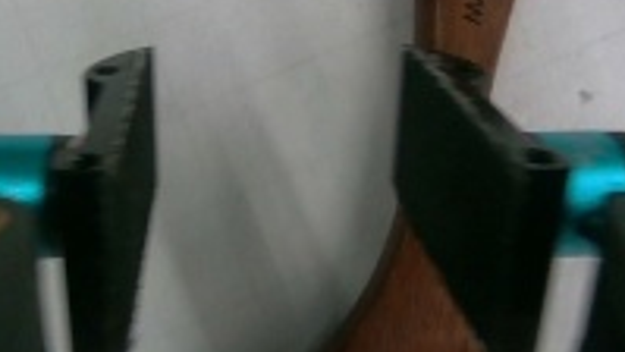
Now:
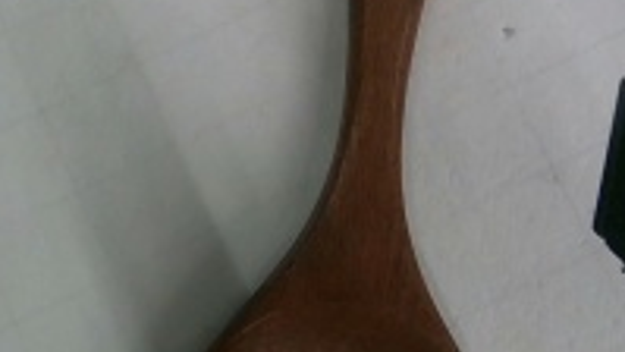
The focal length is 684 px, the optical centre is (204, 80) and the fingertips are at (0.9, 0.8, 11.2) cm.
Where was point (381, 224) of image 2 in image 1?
[446, 309]
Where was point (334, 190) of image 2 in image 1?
[394, 264]
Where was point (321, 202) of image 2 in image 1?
[380, 277]
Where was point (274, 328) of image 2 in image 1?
out of view
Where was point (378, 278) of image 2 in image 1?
out of view
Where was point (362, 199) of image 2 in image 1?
[425, 279]
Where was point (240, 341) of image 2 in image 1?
out of view
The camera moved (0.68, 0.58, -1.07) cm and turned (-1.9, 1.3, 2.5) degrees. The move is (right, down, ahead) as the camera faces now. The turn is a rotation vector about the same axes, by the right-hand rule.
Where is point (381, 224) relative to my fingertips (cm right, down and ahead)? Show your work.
In image 1: (446, 309)
Lens distortion: small
With the camera's turn undone = (446, 309) rotated by (1.9, -1.3, -2.5) degrees = (435, 272)
Disparity in x = 435 − 381 = 54 px
Pixels from centre = 435 − 204 = 231 px
Depth = (focal length × move right − pixels from centre × move ahead) ÷ disparity = (684 × 0.68 − 231 × (-1.07)) ÷ 54 = (465.12 − (-247.17)) ÷ 54 = 712.29 ÷ 54 = 13.2 cm
Right of the camera = (x − centre x) × depth ÷ focal length = (381 − 204) × 13.2 ÷ 684 = 3.4 cm
Down from the camera = (y − centre y) × depth ÷ focal length = (224 − 80) × 13.2 ÷ 684 = 2.8 cm
Offset = (right, down, depth) − fingertips = (3.4, 2.8, 13.2) − (0.9, 0.8, 11.2) = (2.5, 2.0, 2.0) cm
Between the fingers? no
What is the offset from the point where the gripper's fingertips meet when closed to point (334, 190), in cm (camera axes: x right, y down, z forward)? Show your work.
In image 1: (394, 264)
Lens distortion: small
With the camera's turn undone = (394, 264) rotated by (1.9, -1.3, -2.5) degrees = (383, 231)
Disparity in x = 383 − 334 = 49 px
Pixels from centre = 383 − 204 = 179 px
Depth = (focal length × move right − pixels from centre × move ahead) ÷ disparity = (684 × 0.68 − 179 × (-1.07)) ÷ 49 = (465.12 − (-191.53)) ÷ 49 = 656.65 ÷ 49 = 13.4 cm
Right of the camera = (x − centre x) × depth ÷ focal length = (334 − 204) × 13.4 ÷ 684 = 2.5 cm
Down from the camera = (y − centre y) × depth ÷ focal length = (190 − 80) × 13.4 ÷ 684 = 2.2 cm
Offset = (right, down, depth) − fingertips = (2.5, 2.2, 13.4) − (0.9, 0.8, 11.2) = (1.6, 1.4, 2.2) cm
Between the fingers? no
